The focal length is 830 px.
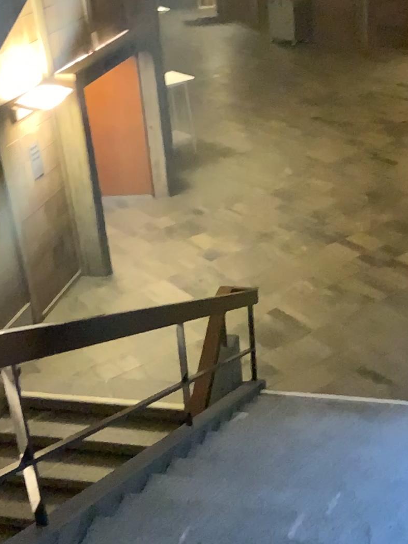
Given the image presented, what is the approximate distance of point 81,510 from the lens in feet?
11.2

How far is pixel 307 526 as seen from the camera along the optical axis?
3.42 m

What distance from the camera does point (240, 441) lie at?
15.9ft

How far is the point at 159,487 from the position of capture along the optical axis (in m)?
3.96

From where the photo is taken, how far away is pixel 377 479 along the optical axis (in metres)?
4.15

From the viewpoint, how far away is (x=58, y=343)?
295 centimetres

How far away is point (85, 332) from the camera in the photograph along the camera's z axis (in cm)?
313

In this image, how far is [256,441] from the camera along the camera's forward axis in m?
4.86
